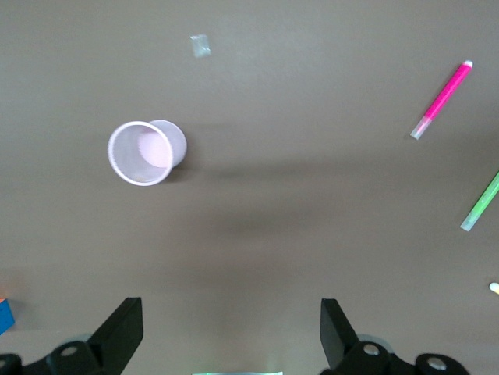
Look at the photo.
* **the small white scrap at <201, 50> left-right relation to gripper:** Left
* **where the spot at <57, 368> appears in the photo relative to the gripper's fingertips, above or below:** Below
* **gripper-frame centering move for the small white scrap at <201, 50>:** Left: 66 mm, up: 248 mm
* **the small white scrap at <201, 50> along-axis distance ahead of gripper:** 313 mm
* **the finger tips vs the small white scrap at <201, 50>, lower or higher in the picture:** Lower
